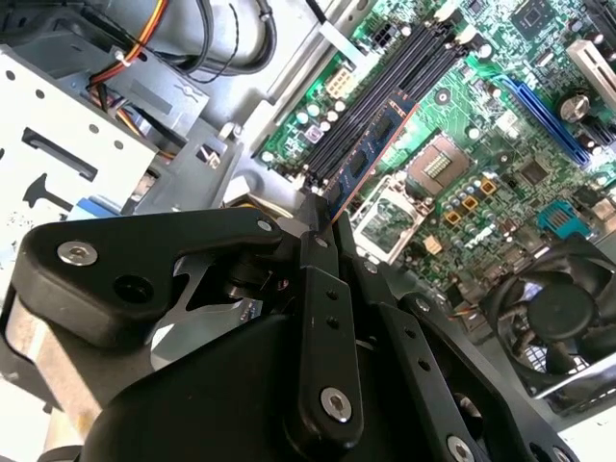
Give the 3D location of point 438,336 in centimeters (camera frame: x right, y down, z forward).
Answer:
(3.6, 2.9, 10.5)

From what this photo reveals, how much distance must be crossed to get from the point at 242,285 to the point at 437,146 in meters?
0.238

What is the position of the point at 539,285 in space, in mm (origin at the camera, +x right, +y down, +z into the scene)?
(175, 42, 284)

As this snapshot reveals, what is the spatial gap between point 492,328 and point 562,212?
0.117m

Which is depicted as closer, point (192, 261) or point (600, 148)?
point (192, 261)

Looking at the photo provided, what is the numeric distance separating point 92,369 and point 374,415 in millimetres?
51

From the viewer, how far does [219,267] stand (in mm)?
104

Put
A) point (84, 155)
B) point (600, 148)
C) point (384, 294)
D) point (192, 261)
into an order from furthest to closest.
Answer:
1. point (600, 148)
2. point (84, 155)
3. point (384, 294)
4. point (192, 261)

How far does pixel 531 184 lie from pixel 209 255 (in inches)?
12.18

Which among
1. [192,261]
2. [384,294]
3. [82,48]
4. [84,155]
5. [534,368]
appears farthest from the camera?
[534,368]

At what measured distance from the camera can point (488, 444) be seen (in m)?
0.082

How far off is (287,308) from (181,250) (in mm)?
30

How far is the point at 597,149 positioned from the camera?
11.33 inches

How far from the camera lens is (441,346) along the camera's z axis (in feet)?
0.339

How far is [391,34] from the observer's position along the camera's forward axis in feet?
0.808

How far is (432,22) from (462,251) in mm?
198

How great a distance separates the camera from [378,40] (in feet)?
0.819

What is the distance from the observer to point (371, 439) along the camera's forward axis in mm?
66

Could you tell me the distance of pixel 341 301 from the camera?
8.9 centimetres

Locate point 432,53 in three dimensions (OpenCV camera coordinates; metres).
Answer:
(0.087, -0.122, 0.262)

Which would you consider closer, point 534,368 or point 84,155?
point 84,155

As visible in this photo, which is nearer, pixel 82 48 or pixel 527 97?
pixel 82 48

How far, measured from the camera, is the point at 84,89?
23.8 cm
